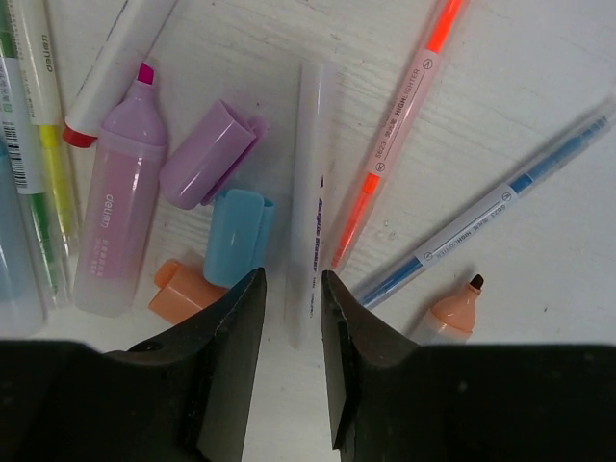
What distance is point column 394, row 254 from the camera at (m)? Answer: 0.171 m
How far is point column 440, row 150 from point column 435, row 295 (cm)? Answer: 6.9 cm
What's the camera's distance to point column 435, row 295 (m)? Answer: 0.180 m
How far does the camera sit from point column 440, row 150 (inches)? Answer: 6.1 in
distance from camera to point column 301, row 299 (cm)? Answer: 17.0 cm
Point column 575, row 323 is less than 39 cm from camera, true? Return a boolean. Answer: true
